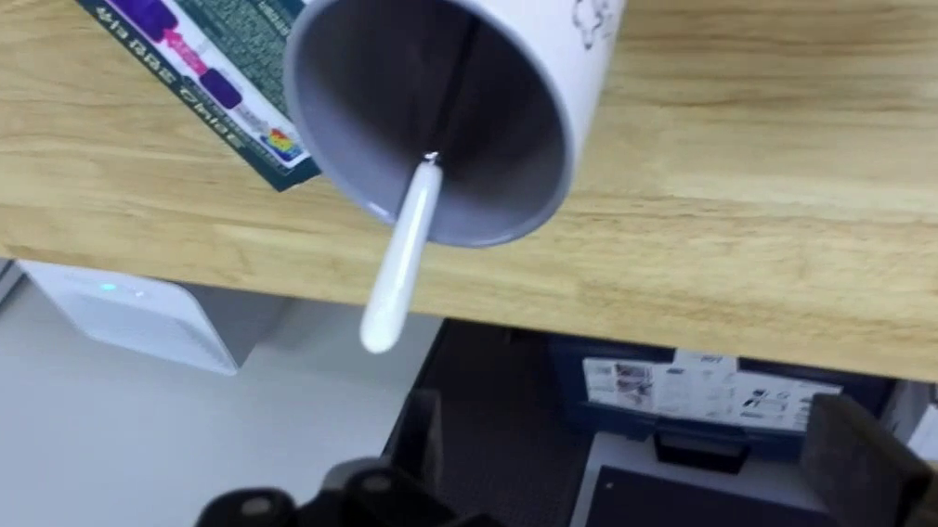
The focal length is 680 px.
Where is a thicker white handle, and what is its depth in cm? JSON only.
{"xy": [385, 314], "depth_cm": 19.4}
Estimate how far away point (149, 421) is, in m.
1.243
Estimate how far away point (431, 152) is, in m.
0.229
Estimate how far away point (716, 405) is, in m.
0.849
